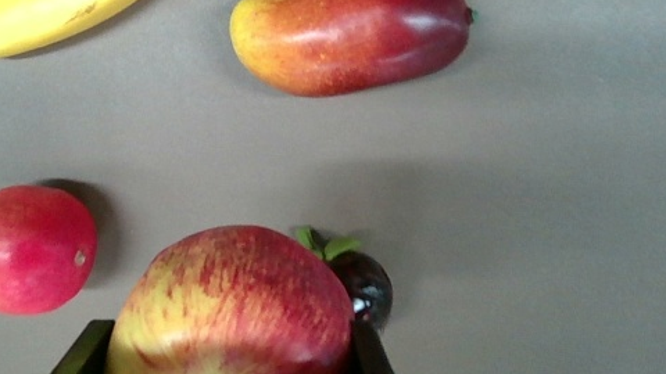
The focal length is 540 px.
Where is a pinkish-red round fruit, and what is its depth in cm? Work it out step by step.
Pixel: (25, 250)
Endpoints: (24, 186), (24, 315)
Apparent size = 315 - 186 = 129 px
Real size ≈ 7.4 cm
Depth = focal length * real size / apparent size = 540 * 7.4 / 129 = 31.0 cm
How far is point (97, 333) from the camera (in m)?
0.14
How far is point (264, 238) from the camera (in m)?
0.15
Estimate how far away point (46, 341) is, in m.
0.38
